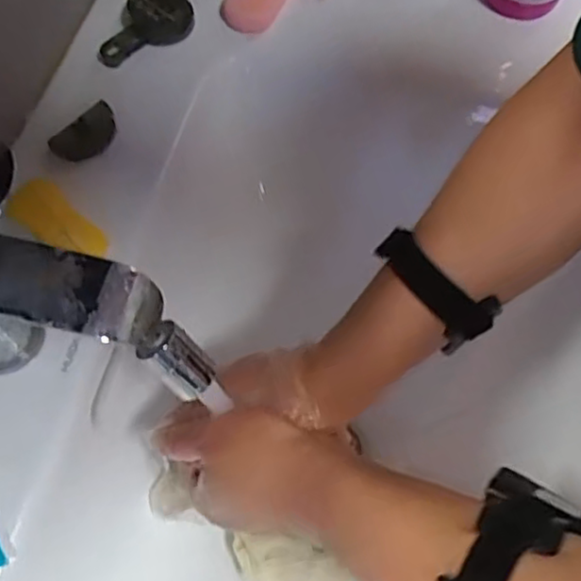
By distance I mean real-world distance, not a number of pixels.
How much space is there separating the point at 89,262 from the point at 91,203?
0.205m

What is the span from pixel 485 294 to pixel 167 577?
1.073 ft

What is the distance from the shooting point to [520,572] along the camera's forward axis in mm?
284

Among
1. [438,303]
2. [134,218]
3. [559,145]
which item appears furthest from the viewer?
[134,218]

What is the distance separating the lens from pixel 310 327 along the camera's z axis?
1.901ft

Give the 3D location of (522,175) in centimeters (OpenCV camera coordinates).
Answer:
(12.1, -6.0, 33.2)

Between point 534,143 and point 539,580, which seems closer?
point 539,580

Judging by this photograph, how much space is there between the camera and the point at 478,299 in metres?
0.372

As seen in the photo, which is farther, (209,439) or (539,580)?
(209,439)

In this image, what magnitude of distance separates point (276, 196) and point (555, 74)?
301mm

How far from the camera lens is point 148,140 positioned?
0.543m

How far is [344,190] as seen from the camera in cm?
59.7

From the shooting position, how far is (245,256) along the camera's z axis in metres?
0.576

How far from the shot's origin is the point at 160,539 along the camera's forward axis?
0.521m

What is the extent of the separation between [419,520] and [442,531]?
1.2 cm

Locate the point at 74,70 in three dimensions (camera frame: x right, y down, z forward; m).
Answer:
(-0.188, -0.191, 0.553)

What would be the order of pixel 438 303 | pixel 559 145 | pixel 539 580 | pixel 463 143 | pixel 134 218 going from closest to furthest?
pixel 539 580 < pixel 559 145 < pixel 438 303 < pixel 134 218 < pixel 463 143

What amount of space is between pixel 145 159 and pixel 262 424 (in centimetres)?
26.8

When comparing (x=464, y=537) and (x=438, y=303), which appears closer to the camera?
(x=464, y=537)

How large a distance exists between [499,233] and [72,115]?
36.6cm

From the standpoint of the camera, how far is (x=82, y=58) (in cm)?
55.9

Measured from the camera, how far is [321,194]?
592 mm

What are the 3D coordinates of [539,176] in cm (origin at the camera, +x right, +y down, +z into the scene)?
(12.9, -5.9, 33.0)
